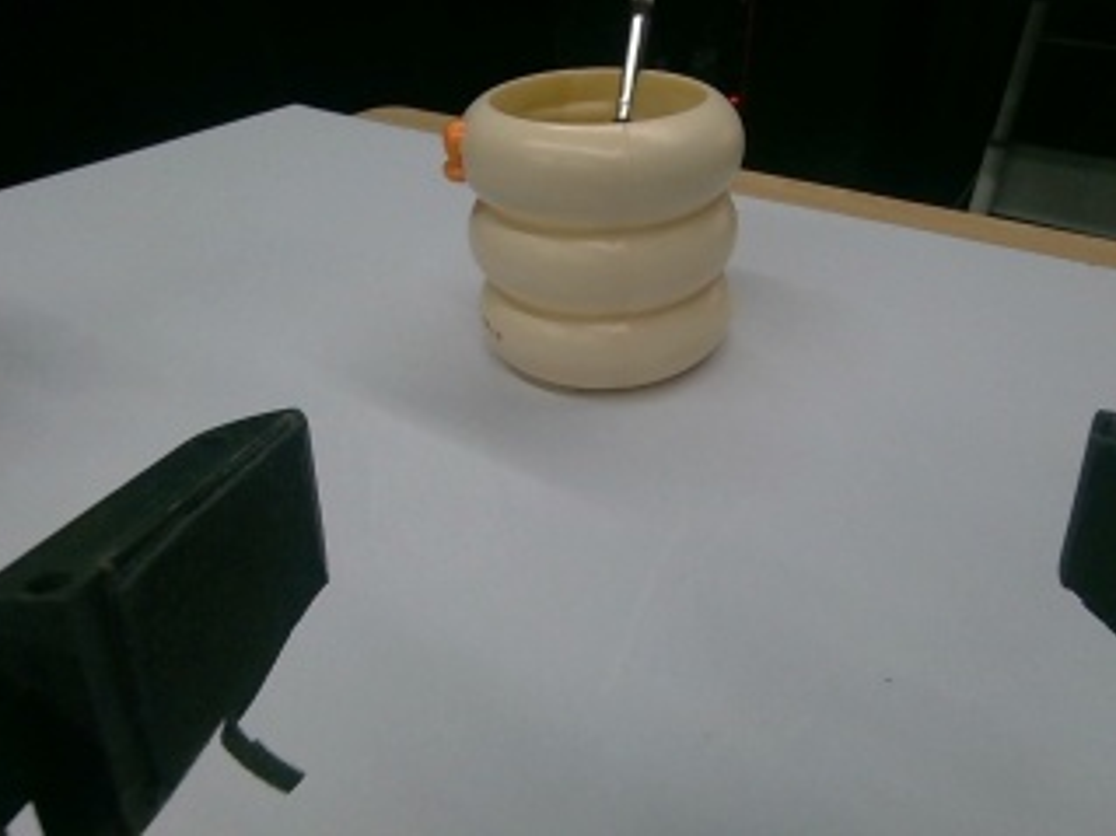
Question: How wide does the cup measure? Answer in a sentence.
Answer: I'd put it at 96 millimeters.

